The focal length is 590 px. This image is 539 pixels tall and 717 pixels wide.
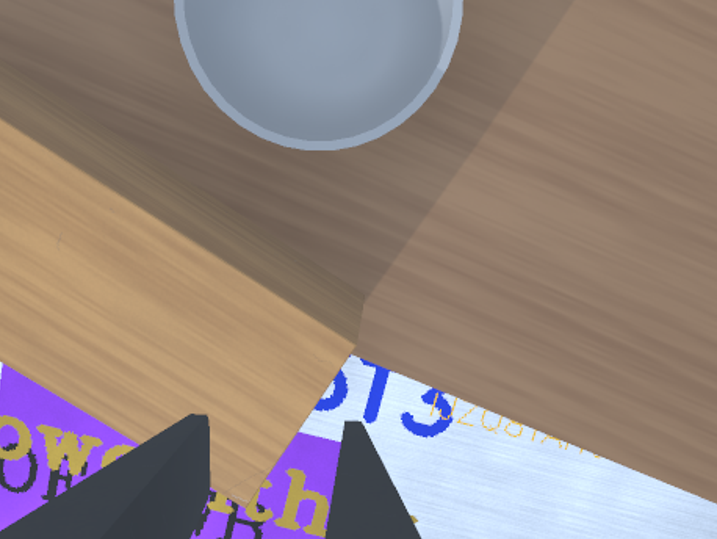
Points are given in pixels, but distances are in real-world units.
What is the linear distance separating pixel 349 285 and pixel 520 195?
0.071 m

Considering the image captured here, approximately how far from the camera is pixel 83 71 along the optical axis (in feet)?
0.696

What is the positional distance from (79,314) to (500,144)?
14.7 centimetres

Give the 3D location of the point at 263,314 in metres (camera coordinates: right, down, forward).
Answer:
(-0.025, 0.012, 0.158)

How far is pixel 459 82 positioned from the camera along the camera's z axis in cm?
20.7

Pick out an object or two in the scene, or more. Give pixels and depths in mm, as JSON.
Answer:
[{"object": "block", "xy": [140, 284], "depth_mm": 158}, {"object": "bowl", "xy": [318, 52], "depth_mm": 203}]

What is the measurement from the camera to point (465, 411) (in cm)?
22.9

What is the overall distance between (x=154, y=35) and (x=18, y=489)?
7.44 inches

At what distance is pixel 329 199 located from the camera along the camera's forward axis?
216 millimetres

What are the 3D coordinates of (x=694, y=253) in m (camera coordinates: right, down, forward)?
(0.123, -0.006, 0.213)

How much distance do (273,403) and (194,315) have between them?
1.26 inches

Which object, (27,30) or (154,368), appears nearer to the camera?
(154,368)

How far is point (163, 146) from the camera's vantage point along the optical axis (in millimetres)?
215

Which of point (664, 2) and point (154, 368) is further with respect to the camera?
point (664, 2)

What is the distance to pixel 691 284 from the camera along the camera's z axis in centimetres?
21.5

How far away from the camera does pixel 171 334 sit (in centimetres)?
16.0

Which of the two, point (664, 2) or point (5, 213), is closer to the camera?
point (5, 213)

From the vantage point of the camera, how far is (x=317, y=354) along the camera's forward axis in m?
0.159
